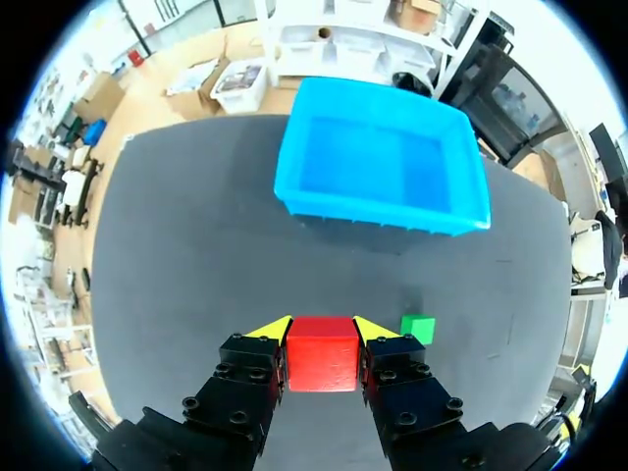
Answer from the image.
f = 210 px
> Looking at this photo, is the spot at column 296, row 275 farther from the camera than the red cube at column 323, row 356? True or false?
True.
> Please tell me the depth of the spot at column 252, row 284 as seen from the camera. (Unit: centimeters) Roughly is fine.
Estimated at 22 cm.
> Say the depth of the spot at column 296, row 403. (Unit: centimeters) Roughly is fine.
The depth is 20 cm.
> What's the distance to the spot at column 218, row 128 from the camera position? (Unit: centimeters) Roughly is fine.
About 26 cm from the camera.
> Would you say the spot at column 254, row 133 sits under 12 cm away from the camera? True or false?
False.
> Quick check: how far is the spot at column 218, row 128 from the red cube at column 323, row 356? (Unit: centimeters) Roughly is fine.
Somewhere around 33 cm.
